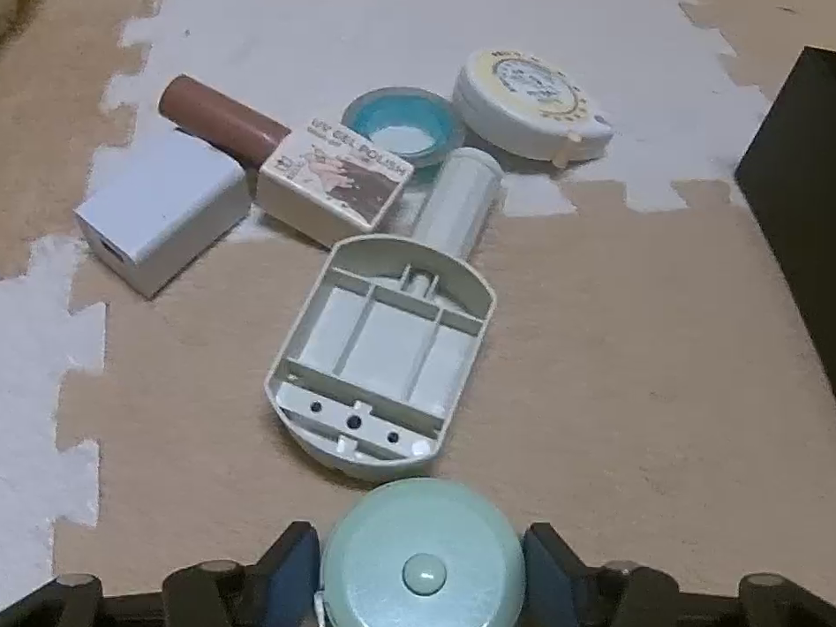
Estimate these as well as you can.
The side of the image the white tube must move toward to reach the white charger block located at (x=157, y=222) is the left.
In this shot, the vertical image direction of the nail polish box located at (x=334, y=177) with respect to the round mint-green tape measure is up.
Vertical direction in the photo, the cream round case located at (x=530, y=102) to the white charger block located at (x=157, y=222): down.
In the image, the cream round case located at (x=530, y=102) is, relative to the nail polish box located at (x=334, y=177), on the right.
The answer for where the teal dish located at (x=403, y=126) is vertically in the image relative to the round mint-green tape measure is up.
Distance to the camera of the round mint-green tape measure, compared with the cream round case located at (x=530, y=102): closer.
